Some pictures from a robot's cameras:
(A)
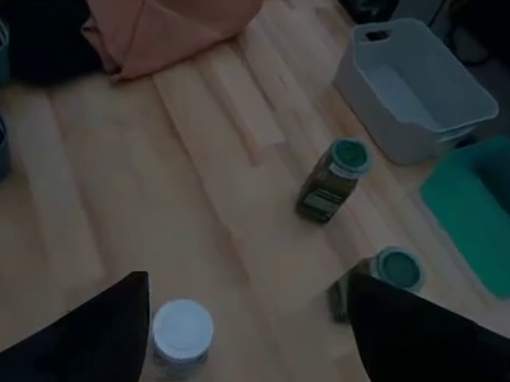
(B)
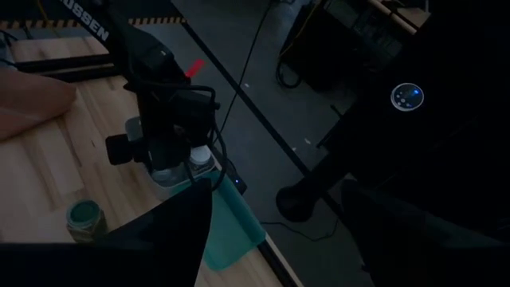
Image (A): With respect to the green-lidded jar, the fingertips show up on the left side of the frame.
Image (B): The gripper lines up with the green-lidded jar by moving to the left.
